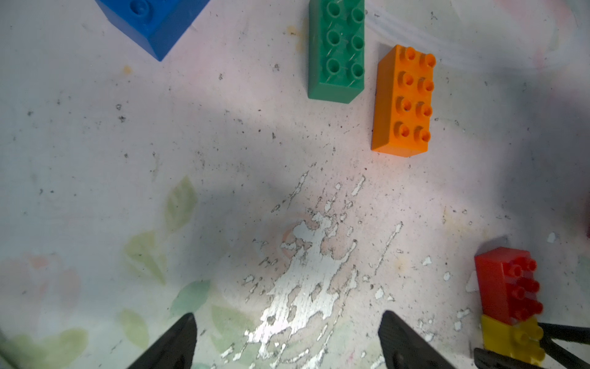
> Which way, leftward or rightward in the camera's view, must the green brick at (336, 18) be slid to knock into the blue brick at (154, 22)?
Leftward.
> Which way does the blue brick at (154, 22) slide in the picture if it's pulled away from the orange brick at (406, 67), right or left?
Left.
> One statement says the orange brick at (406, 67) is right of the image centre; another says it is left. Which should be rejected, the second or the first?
The second.
